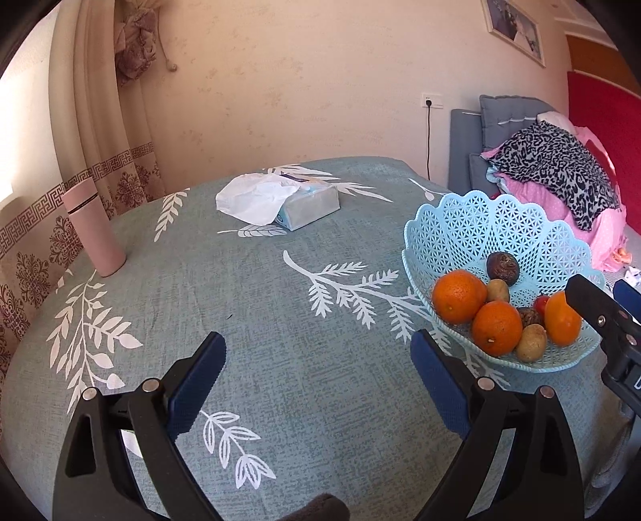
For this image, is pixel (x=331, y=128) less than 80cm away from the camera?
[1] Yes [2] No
2
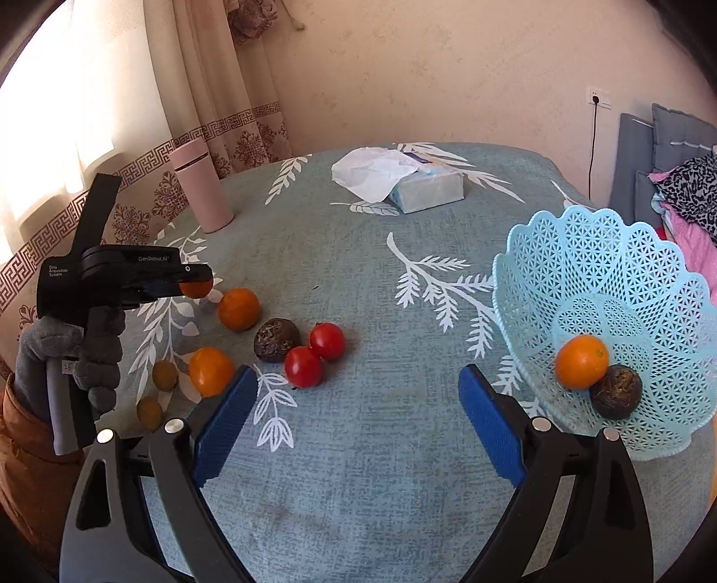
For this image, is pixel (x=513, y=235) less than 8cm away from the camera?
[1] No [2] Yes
1
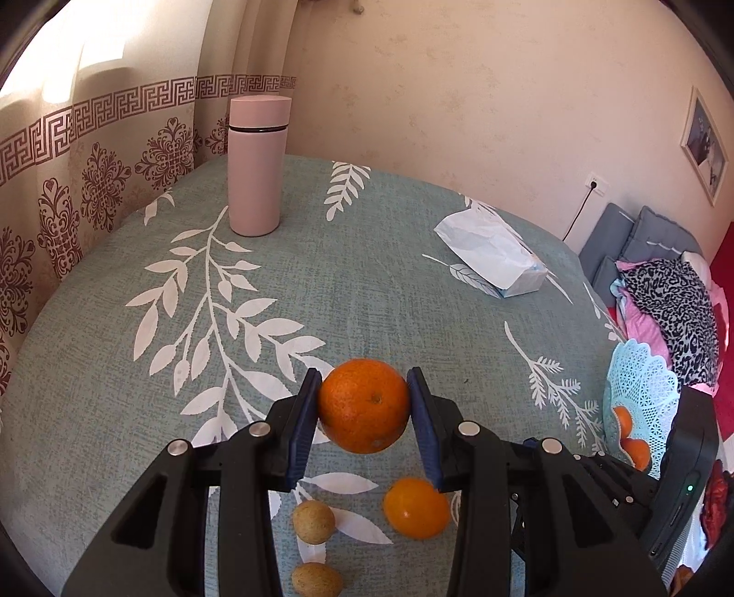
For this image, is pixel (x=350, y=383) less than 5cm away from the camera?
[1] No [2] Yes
1
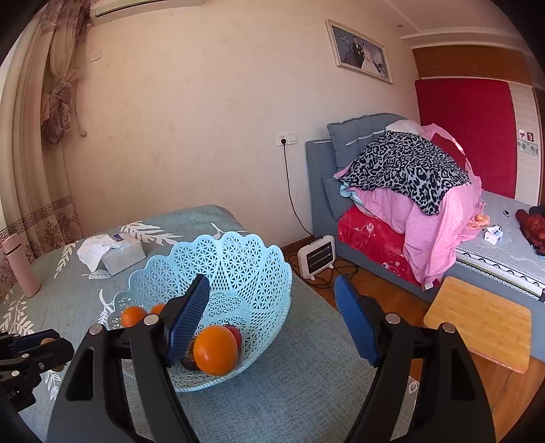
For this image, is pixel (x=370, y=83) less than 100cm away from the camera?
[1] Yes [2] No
2
